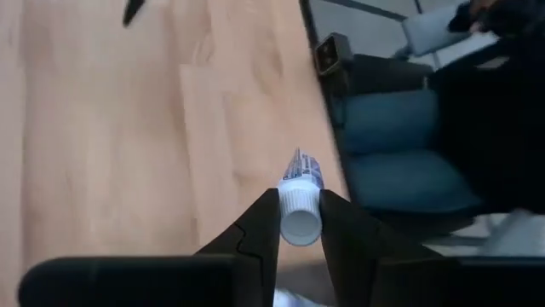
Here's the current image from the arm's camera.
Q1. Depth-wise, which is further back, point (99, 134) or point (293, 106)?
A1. Point (293, 106).

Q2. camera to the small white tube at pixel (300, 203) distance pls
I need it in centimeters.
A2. About 9.7 cm.

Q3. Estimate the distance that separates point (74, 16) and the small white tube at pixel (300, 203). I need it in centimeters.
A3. About 32.4 cm.

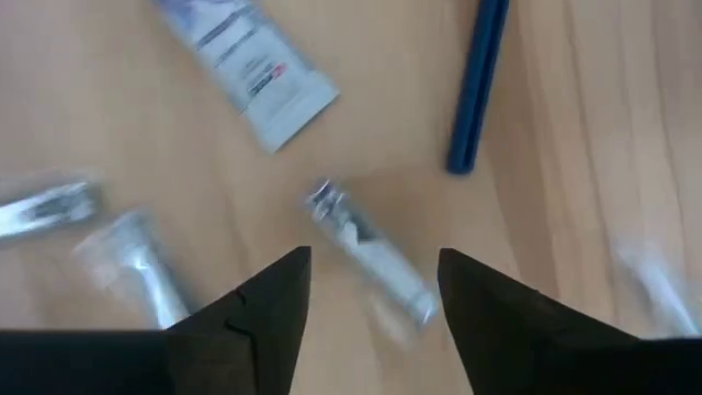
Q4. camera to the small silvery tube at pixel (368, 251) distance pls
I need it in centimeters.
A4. About 15.5 cm.

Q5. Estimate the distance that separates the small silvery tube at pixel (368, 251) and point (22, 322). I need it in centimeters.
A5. About 15.1 cm.

